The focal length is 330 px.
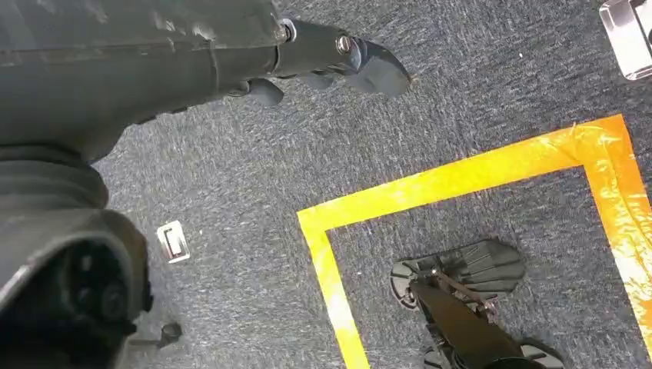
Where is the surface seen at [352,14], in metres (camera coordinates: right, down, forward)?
(0.037, -0.297, 0.565)

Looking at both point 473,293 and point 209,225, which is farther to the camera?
point 209,225

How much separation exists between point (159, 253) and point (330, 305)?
509mm

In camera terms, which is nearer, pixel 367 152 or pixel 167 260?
pixel 367 152

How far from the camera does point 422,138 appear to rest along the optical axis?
534 millimetres

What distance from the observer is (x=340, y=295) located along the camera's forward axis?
0.643 metres

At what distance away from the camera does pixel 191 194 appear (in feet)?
2.608

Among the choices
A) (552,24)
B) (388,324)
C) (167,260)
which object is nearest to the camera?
(552,24)

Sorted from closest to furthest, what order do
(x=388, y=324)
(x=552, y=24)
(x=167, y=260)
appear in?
(x=552, y=24) → (x=388, y=324) → (x=167, y=260)

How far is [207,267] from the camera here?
0.797 m

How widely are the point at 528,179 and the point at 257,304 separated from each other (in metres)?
0.591

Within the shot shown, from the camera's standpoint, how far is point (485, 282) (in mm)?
510

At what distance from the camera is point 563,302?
0.475 metres

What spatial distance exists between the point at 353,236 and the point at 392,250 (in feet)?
0.255

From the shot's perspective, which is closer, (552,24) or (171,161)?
(552,24)

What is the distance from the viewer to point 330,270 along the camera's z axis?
0.647 metres

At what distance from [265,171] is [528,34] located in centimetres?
50.7

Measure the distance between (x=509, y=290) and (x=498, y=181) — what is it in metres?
0.169

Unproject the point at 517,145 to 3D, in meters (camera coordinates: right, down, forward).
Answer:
(0.269, -0.059, 0.475)

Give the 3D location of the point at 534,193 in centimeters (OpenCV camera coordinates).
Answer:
(29.7, 1.0, 47.7)

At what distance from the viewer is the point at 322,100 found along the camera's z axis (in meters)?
0.610

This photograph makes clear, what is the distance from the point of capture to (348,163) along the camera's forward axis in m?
0.600

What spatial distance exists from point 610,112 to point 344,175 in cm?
39.1
